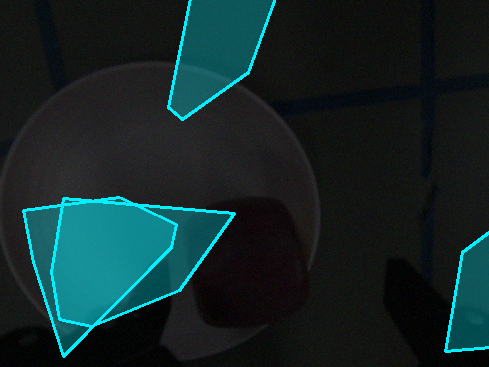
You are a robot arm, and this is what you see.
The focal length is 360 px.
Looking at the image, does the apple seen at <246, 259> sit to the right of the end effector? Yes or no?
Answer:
no
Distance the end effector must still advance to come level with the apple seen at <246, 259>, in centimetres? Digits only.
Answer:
2.1
